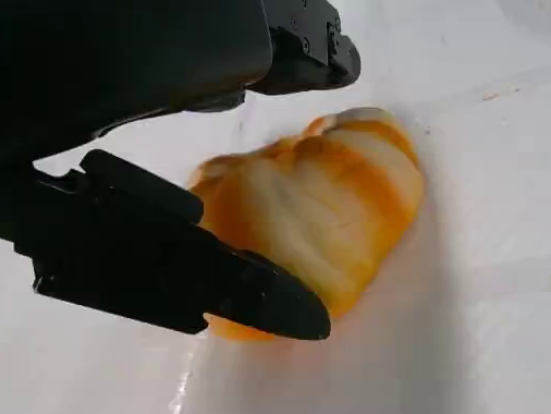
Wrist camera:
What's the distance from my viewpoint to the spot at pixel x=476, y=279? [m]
0.141 meters
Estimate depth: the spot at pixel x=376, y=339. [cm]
14.7 centimeters
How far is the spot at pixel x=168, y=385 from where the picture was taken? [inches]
7.0 inches
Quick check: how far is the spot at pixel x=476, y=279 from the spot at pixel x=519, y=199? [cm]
3.6 centimeters
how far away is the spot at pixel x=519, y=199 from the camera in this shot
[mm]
152 millimeters
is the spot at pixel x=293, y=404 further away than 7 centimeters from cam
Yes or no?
Yes
